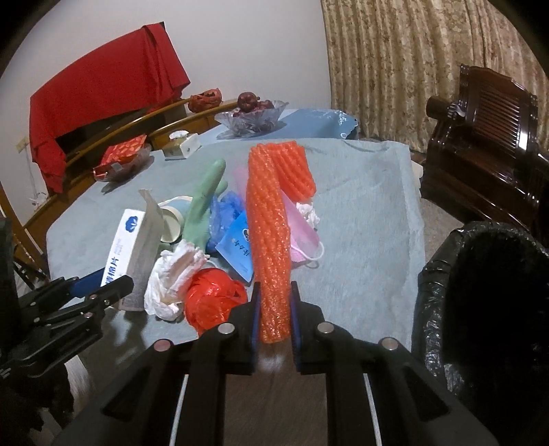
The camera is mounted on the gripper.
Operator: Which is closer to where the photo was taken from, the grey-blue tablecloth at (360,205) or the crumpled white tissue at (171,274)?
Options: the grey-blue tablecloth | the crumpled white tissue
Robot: the crumpled white tissue
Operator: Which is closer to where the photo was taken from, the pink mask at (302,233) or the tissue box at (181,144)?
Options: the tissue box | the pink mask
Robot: the pink mask
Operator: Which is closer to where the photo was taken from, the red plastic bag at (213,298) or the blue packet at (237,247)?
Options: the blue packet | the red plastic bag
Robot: the red plastic bag
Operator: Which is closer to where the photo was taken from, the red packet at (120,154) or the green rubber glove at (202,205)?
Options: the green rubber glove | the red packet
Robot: the green rubber glove
